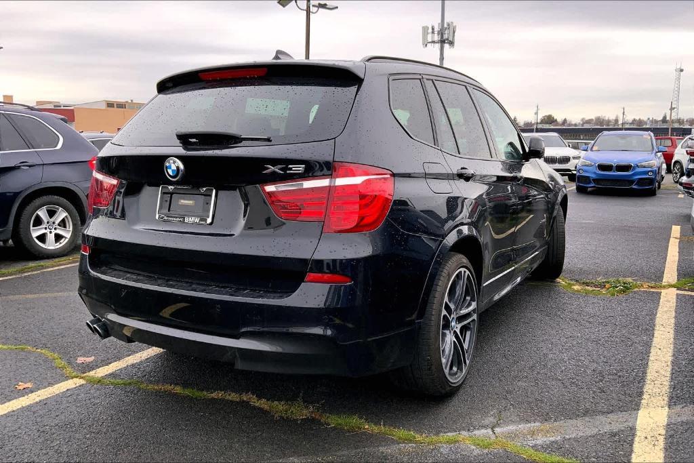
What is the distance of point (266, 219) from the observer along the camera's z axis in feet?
8.40

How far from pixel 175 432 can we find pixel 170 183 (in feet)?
3.81

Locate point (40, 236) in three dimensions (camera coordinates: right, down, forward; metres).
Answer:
(-3.53, 0.05, 7.02)

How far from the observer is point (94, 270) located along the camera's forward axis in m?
3.04

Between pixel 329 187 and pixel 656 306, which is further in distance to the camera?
pixel 656 306

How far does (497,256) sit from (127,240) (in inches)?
86.9

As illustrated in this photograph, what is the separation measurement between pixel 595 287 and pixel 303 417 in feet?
12.0

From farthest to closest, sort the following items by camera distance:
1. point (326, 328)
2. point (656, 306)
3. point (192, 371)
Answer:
1. point (656, 306)
2. point (192, 371)
3. point (326, 328)

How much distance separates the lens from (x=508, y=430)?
2.87 meters

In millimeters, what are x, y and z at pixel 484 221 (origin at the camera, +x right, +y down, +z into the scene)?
(798, -59, 3529)

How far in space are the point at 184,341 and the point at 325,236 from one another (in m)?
0.80

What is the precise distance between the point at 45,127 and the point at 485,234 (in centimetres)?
576

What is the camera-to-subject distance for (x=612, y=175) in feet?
49.5

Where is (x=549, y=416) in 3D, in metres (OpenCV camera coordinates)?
(1.00, 0.91, 3.01)

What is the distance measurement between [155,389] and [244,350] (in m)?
1.07

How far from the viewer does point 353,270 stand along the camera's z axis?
8.24 feet

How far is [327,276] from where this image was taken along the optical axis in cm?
249

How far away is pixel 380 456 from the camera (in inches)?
104

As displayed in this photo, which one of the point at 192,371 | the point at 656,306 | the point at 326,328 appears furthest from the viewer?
the point at 656,306

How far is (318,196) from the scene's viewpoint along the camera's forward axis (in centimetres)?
252

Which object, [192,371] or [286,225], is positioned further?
[192,371]

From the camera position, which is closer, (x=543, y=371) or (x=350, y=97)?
(x=350, y=97)

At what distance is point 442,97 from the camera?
3.60m
